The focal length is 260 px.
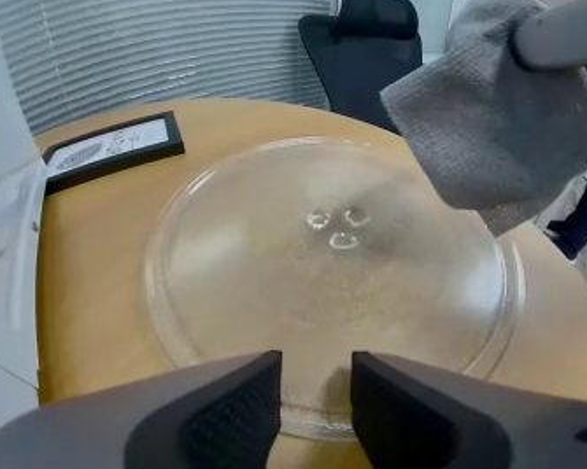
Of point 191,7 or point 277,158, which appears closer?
point 277,158

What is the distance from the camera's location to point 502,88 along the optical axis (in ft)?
0.301

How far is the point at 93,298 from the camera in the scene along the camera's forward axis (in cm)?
14.6

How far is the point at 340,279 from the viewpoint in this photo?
0.152 metres

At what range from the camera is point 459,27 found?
9.9cm

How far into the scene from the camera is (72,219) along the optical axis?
0.673 feet

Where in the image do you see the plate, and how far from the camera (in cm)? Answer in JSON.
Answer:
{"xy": [330, 272], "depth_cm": 15.6}

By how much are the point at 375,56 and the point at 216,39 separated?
1.754 feet

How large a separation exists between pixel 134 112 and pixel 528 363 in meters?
0.617

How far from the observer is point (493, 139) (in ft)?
0.337

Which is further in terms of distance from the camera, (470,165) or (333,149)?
(333,149)

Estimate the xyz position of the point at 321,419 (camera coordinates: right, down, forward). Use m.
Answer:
(0.011, 0.079, 0.099)

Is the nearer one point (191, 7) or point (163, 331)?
point (163, 331)

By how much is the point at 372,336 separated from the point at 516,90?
14.1 cm

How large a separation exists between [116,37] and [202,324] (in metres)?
0.738

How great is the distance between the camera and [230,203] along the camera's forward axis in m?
0.201

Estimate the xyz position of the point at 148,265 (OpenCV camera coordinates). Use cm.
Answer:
(-9.2, 2.0, 15.7)

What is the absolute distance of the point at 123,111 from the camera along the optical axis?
0.453 meters
